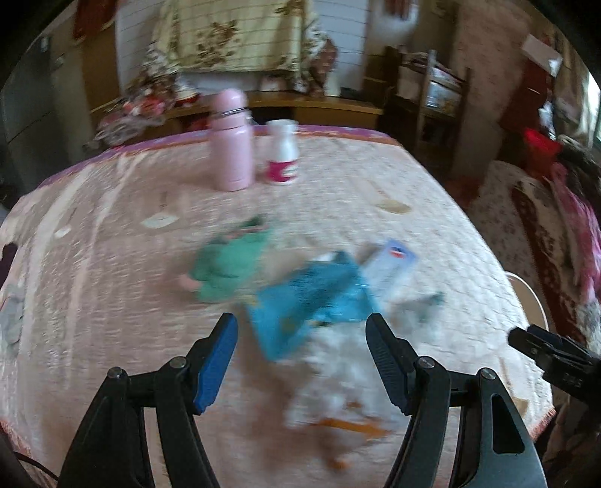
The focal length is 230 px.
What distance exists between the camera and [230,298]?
0.772 ft

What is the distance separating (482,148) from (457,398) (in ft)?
5.983

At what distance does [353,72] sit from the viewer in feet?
3.960

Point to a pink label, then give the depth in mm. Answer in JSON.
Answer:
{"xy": [281, 171], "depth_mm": 359}

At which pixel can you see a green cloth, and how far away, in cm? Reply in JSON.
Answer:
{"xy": [229, 267], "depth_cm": 21.1}

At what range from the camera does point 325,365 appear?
0.159m

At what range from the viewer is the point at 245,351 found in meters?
0.200

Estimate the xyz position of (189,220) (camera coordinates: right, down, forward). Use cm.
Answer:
(-16.5, -5.5, 31.3)

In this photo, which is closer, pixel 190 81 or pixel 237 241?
pixel 237 241

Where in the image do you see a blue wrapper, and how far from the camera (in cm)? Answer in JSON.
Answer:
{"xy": [308, 304], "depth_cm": 20.8}

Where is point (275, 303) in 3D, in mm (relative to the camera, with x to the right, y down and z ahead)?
(-23, 44, 215)

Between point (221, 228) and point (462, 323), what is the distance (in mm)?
343

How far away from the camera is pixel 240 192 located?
1.189 ft

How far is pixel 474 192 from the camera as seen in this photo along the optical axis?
1.021m

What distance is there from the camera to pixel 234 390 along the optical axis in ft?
0.569

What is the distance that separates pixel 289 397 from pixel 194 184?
0.373 m

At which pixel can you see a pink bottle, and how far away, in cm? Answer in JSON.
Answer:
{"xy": [231, 143], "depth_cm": 29.9}

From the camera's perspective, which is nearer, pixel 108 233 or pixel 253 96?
pixel 108 233

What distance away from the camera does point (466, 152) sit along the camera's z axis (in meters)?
1.161

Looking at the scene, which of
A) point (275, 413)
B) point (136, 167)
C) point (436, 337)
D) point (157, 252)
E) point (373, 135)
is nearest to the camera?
point (275, 413)

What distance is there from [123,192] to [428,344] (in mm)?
577
